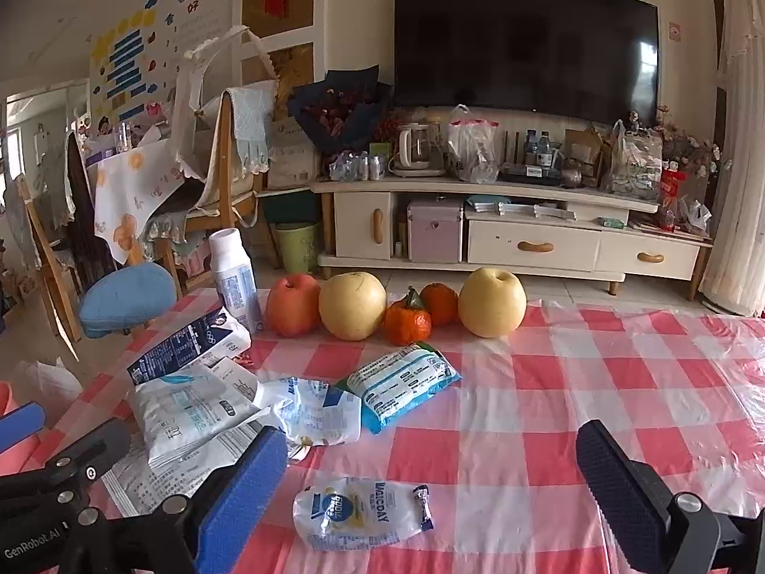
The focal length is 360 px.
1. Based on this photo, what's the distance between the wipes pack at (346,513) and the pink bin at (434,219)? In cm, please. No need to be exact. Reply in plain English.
Approximately 127 centimeters.
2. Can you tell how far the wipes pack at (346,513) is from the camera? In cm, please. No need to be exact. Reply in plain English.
Estimated at 22 centimeters.
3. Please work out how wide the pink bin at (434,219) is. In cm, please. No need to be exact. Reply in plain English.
Probably around 21 centimeters.
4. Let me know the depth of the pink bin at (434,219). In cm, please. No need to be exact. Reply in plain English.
Approximately 136 centimeters.
